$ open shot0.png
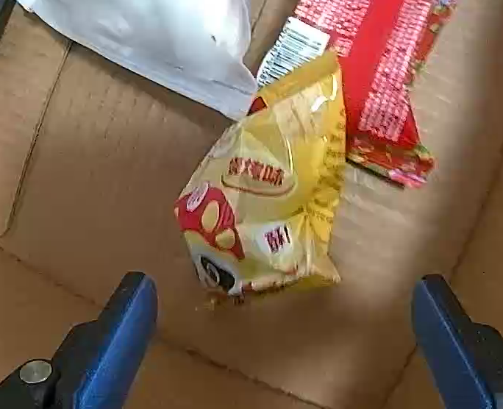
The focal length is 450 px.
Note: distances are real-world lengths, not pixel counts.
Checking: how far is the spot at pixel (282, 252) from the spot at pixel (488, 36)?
5.4 in.
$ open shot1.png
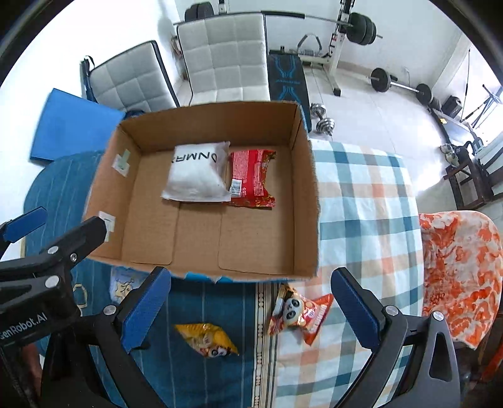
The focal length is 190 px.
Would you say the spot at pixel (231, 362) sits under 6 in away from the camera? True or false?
False.
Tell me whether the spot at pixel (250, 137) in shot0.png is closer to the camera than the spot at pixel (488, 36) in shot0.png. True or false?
True.
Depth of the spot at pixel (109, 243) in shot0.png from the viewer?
8.6 in.
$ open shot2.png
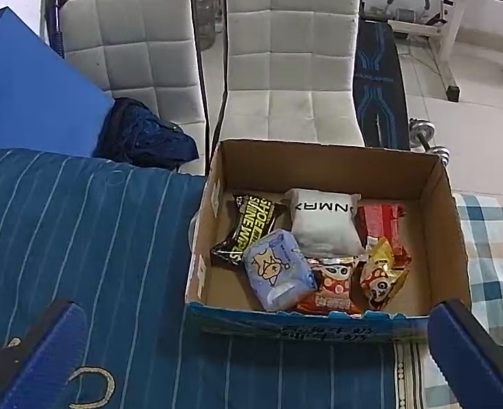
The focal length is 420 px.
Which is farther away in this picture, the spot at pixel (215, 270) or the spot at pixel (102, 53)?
The spot at pixel (102, 53).
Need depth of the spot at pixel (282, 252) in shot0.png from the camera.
5.7 in.
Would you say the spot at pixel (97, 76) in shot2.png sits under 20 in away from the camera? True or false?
False.
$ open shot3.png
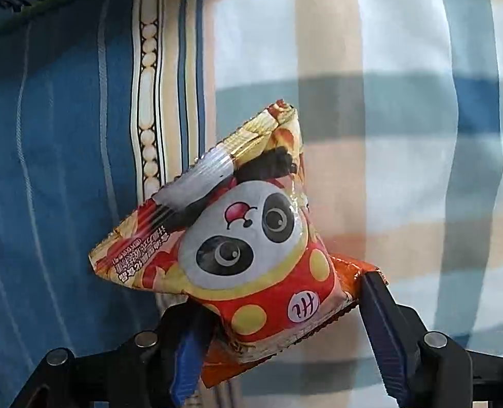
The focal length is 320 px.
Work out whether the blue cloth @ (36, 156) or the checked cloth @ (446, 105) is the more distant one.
The blue cloth.
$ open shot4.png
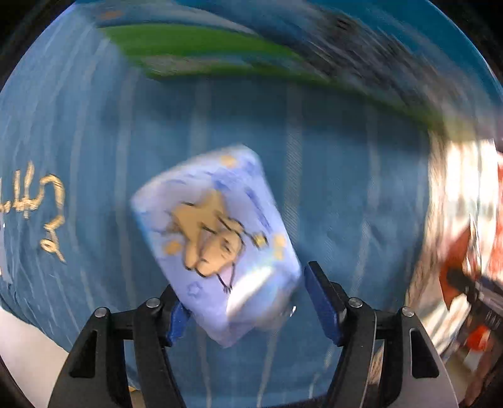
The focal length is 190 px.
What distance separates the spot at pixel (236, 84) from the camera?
4.0 in.
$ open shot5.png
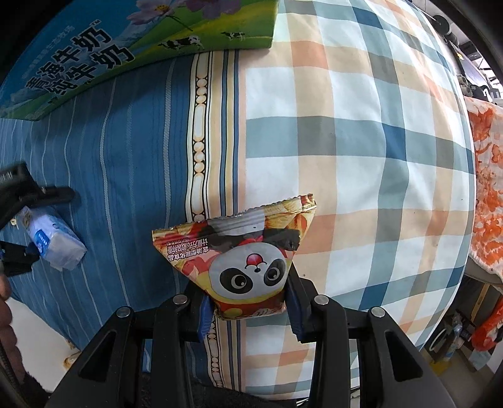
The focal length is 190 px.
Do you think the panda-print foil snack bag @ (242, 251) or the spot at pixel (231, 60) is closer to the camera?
The panda-print foil snack bag @ (242, 251).
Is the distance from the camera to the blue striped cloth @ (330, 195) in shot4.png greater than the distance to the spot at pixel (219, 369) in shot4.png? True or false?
False.
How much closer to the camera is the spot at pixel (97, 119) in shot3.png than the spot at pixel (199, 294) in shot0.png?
2.7 in.
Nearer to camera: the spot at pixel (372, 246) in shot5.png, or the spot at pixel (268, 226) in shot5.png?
The spot at pixel (268, 226) in shot5.png.
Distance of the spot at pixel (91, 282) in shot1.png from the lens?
12.7 in.
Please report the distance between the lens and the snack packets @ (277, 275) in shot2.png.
21.8 in.
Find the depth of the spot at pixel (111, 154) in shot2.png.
41.6 in.
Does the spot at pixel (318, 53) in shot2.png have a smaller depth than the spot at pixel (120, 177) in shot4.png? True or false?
False.
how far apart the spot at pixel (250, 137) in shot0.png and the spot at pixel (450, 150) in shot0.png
3.8 in.
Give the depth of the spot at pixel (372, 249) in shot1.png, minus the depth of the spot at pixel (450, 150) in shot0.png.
5.0 in.
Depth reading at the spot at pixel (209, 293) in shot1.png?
12.3 in.
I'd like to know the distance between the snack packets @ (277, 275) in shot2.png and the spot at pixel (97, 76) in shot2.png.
33.4 in.
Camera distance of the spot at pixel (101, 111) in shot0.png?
8.3 in.
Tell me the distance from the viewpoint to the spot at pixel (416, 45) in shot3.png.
4.6 in.
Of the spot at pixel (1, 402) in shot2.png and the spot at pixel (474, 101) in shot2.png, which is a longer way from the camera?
The spot at pixel (474, 101) in shot2.png.
